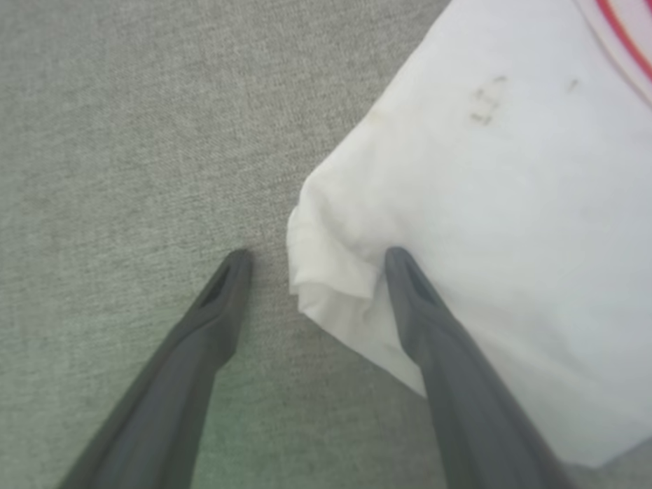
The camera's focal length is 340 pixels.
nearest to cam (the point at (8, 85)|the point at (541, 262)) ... the point at (541, 262)
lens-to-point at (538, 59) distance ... 4 in
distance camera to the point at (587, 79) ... 4 in
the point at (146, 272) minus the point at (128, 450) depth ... 2 in
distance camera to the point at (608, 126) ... 4 in
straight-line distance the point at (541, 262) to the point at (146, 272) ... 4 in
